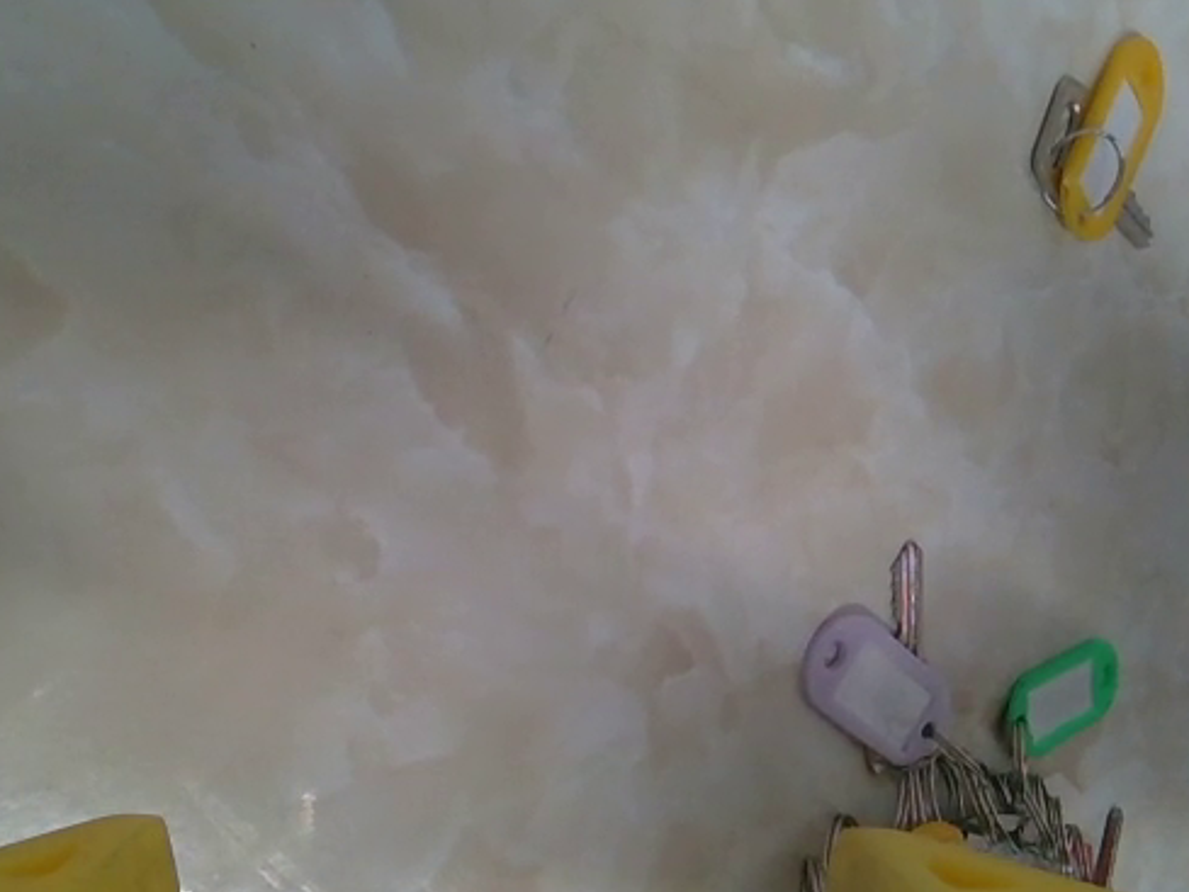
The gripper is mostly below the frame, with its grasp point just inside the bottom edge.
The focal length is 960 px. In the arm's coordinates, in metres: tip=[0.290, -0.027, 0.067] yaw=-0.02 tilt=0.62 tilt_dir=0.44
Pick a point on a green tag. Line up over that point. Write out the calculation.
Green tag: pixel (1058, 696)
Going straight down, the gripper lands at: (297, 691)
Error right in the picture: about 0.200 m
Error up in the picture: about -0.040 m
Picture right, in the arm's axes = (cos(yaw), sin(yaw)) = (cos(-0.02), sin(-0.02)) = (1.000, -0.020)
Picture up, in the arm's axes = (-sin(yaw), cos(yaw)) = (0.020, 1.000)
Move = error right * picture right + error up * picture up = 0.200 * (1.000, -0.020) + (-0.040) * (0.020, 1.000) = (0.199, -0.044) m
Goal = tip + move = (0.290, -0.027) + (0.199, -0.044) = (0.489, -0.071) m
Length of the move = sqrt(0.199^2 + (-0.044)^2) = 0.204 m
Already lined up (within 0.02 m)? 0.204 >= 0.02, so no
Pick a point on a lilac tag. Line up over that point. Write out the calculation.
Lilac tag: pixel (864, 681)
Going straight down, the gripper lands at: (297, 691)
Error right in the picture: about 0.125 m
Error up in the picture: about -0.022 m
Picture right, in the arm's axes = (cos(yaw), sin(yaw)) = (cos(-0.02), sin(-0.02)) = (1.000, -0.020)
Picture up, in the arm's axes = (-sin(yaw), cos(yaw)) = (0.020, 1.000)
Move = error right * picture right + error up * picture up = 0.125 * (1.000, -0.020) + (-0.022) * (0.020, 1.000) = (0.125, -0.024) m
Goal = tip + move = (0.290, -0.027) + (0.125, -0.024) = (0.415, -0.051) m
Length of the move = sqrt(0.125^2 + (-0.024)^2) = 0.127 m
Already lined up (within 0.02 m)? 0.127 >= 0.02, so no
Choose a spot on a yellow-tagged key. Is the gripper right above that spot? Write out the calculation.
Yellow-tagged key: pixel (1124, 105)
Going straight down, the gripper lands at: (297, 691)
Error right in the picture: about 0.192 m
Error up in the picture: about 0.102 m
Picture right, in the arm's axes = (cos(yaw), sin(yaw)) = (cos(-0.02), sin(-0.02)) = (1.000, -0.020)
Picture up, in the arm's axes = (-sin(yaw), cos(yaw)) = (0.020, 1.000)
Move = error right * picture right + error up * picture up = 0.192 * (1.000, -0.020) + 0.102 * (0.020, 1.000) = (0.194, 0.098) m
Goal = tip + move = (0.290, -0.027) + (0.194, 0.098) = (0.484, 0.071) m
Length of the move = sqrt(0.194^2 + 0.098^2) = 0.217 m
Lined up (within 0.02 m)? 0.217 >= 0.02, so no
